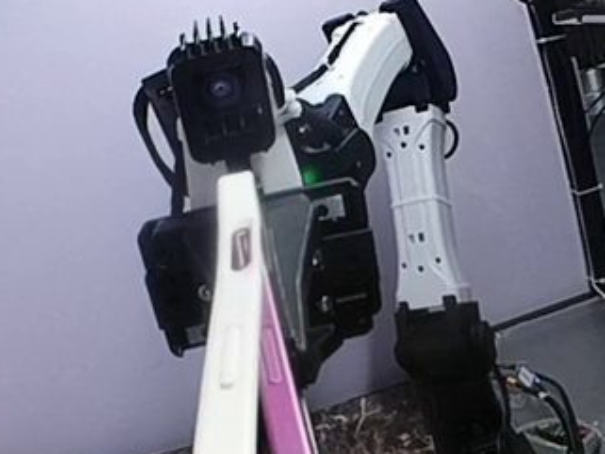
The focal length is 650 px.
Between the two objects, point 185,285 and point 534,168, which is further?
point 534,168

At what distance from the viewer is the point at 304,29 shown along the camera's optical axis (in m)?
0.760

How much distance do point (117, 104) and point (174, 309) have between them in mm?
582

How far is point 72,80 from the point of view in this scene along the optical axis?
2.562ft

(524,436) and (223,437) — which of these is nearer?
(223,437)

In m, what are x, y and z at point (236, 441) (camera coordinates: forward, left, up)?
(0.110, 0.012, -0.038)

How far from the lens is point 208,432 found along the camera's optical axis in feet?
0.373

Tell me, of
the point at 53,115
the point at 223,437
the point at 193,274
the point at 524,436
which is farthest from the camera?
the point at 53,115

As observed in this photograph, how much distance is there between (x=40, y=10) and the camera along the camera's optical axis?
761 millimetres

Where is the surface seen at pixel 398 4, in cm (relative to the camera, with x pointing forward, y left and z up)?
(56.0, -8.3, 20.2)

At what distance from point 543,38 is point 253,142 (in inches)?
24.25

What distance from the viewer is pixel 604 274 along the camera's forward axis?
2.672 feet

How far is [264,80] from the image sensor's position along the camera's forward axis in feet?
0.782

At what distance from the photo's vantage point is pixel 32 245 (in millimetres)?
831

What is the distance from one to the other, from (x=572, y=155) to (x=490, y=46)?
176 millimetres

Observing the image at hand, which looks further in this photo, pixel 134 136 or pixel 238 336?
pixel 134 136

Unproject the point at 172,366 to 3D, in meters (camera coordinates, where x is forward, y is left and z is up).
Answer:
(0.863, 0.180, -0.188)

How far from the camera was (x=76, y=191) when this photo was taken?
0.813 metres

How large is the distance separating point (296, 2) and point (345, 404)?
1.628 feet

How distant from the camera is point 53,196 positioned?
0.816 m

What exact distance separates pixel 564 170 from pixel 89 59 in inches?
24.63

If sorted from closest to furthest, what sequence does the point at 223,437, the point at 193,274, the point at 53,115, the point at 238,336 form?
1. the point at 223,437
2. the point at 238,336
3. the point at 193,274
4. the point at 53,115

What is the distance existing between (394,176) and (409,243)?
66 millimetres
